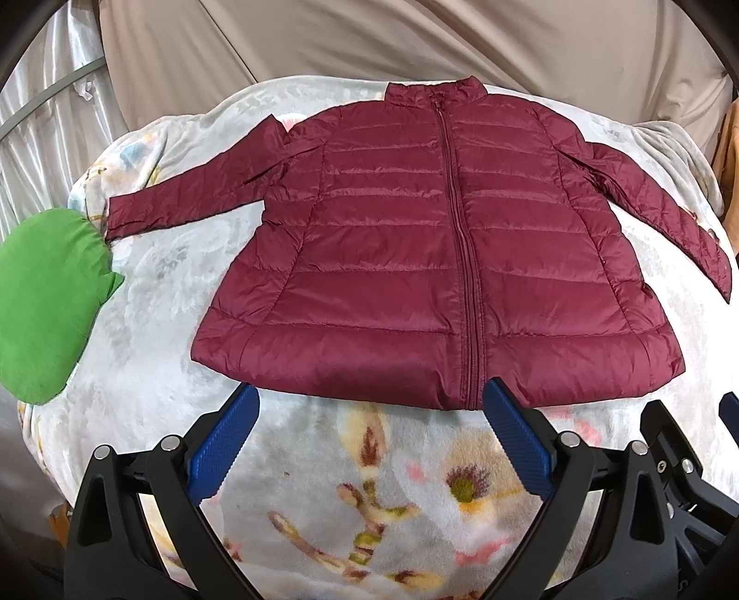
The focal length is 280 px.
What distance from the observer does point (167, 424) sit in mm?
225

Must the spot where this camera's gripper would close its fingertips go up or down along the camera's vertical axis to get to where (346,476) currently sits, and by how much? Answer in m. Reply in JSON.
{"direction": "down", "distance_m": 0.113}

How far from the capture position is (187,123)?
525mm

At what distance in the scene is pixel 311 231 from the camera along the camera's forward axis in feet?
1.02

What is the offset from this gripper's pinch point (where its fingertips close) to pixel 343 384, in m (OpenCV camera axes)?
(-0.020, 0.032, 0.084)

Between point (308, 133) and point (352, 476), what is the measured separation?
0.51 m

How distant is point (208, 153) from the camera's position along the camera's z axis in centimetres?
49.1

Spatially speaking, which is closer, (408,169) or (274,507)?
(274,507)

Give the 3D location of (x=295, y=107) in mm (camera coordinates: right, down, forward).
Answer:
(-156, -409, 489)

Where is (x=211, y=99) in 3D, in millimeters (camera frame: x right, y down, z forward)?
(-440, -556, 549)

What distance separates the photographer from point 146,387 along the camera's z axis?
0.821 ft

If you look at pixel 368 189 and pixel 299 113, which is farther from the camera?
pixel 299 113

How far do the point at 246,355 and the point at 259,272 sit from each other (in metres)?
0.10

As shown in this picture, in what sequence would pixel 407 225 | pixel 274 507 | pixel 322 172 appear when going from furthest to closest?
pixel 322 172, pixel 407 225, pixel 274 507

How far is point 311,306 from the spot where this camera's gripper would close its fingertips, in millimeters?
133

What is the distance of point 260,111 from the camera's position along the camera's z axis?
500mm

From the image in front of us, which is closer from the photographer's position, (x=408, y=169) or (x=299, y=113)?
(x=408, y=169)

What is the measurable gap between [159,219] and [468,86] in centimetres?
63.4

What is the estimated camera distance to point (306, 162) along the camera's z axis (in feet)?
1.31

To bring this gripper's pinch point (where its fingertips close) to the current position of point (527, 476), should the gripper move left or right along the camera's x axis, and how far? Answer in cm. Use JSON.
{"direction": "right", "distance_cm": 5.0}

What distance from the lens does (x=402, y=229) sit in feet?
0.95

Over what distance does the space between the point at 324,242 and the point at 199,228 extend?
0.23 meters

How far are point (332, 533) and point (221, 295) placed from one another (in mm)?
254

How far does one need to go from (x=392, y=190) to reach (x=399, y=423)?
0.848 ft

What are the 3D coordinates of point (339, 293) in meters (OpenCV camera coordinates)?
(-0.026, -0.005, 0.254)

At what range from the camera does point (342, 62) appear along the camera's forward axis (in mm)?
476

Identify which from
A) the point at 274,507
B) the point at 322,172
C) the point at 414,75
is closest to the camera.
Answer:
the point at 274,507
